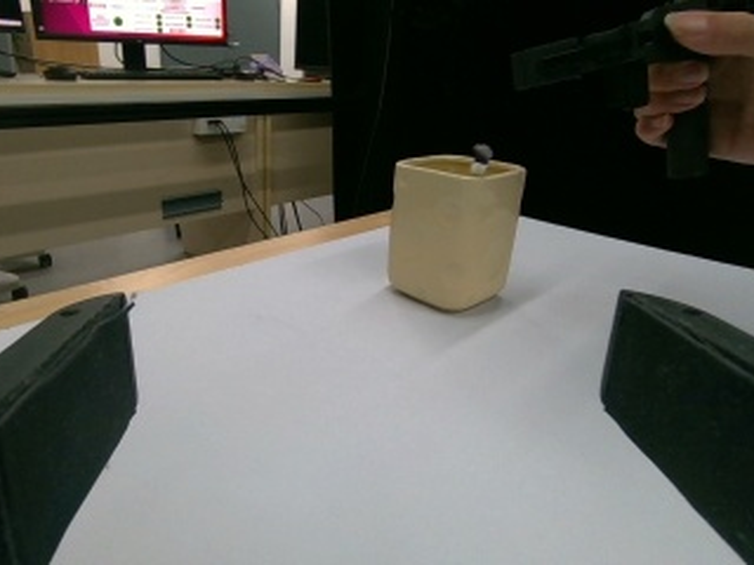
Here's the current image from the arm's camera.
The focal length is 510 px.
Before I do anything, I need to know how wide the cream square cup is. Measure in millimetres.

Best guess: 98 millimeters.

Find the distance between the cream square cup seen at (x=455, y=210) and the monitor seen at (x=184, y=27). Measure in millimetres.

roughly 1630 millimeters

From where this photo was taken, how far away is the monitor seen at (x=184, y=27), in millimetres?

The depth is 1689 millimeters.

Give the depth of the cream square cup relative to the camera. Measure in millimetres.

367 millimeters, roughly.

